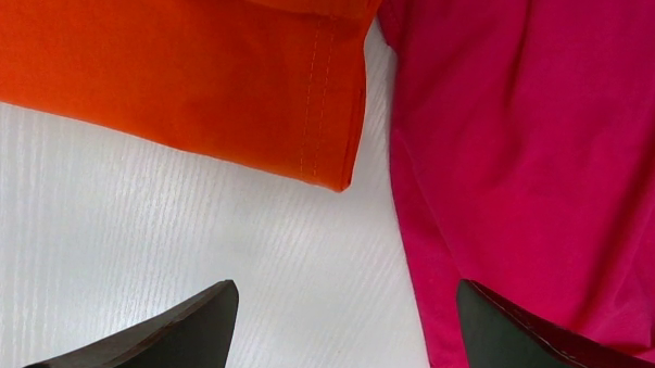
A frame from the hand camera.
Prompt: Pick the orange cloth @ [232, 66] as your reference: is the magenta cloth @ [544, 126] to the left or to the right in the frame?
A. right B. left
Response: A

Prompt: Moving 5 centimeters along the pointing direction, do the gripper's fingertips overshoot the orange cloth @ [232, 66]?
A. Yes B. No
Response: B

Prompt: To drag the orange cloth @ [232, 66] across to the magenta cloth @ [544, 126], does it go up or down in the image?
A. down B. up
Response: A

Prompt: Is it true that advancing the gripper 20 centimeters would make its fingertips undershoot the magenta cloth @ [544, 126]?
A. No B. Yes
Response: A

